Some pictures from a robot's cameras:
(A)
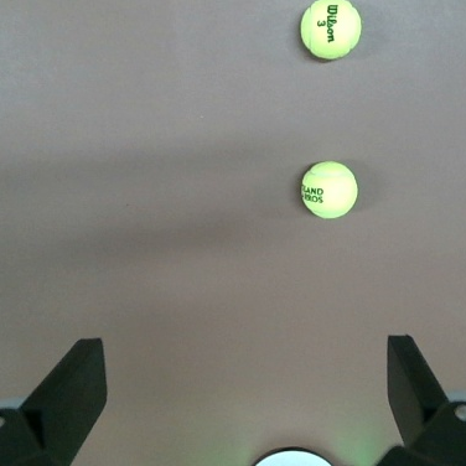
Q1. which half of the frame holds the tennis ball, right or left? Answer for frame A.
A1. right

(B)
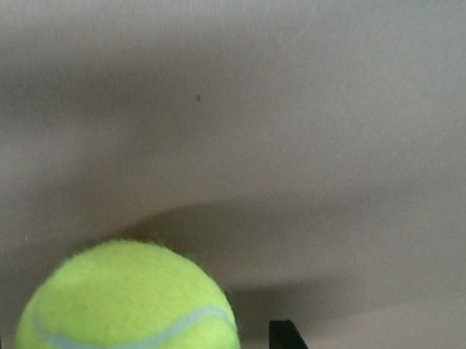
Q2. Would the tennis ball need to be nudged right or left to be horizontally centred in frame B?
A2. right

